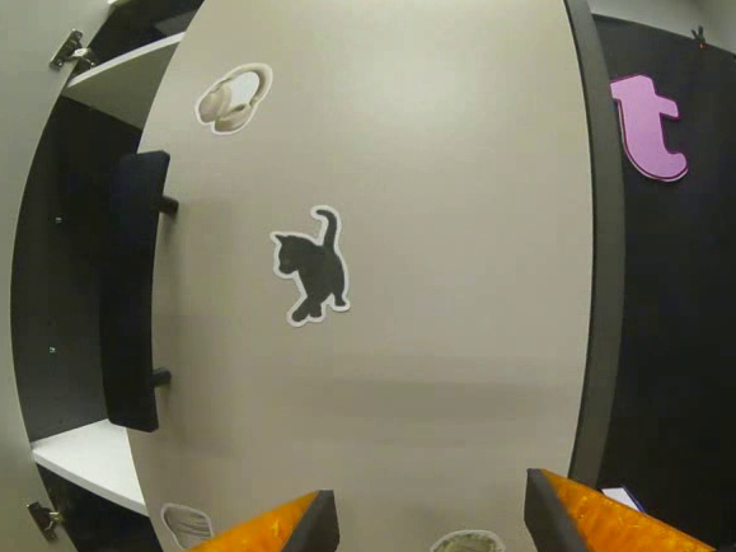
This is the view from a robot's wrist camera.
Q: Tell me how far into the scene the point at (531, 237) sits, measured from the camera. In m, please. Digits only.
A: 0.173
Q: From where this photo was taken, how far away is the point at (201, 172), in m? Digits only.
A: 0.192
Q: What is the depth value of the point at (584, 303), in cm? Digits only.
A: 16.8
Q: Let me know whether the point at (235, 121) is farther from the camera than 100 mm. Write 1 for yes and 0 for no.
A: 1
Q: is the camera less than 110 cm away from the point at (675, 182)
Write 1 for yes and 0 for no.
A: 1
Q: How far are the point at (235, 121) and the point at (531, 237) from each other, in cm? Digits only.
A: 16.4
